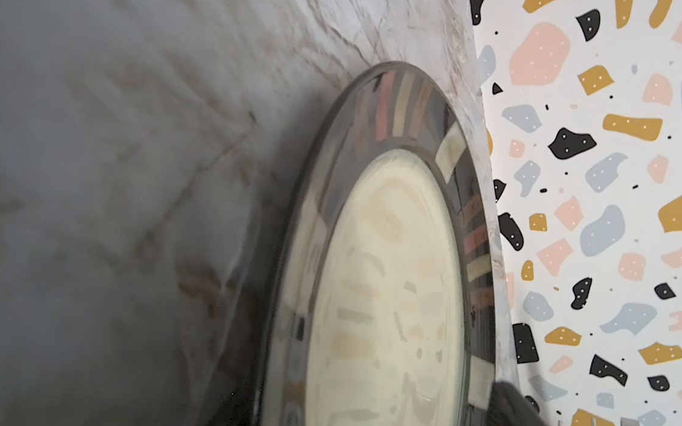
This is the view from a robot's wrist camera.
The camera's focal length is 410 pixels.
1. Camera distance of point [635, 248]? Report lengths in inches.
About 16.4 in.
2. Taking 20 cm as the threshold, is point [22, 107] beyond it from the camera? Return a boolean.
false
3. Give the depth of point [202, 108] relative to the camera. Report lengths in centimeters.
I'd say 10.5 cm.
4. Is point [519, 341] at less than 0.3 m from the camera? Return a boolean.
false
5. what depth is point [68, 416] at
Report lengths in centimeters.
Around 8.0 cm.
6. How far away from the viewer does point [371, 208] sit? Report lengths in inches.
Maybe 6.2 in.
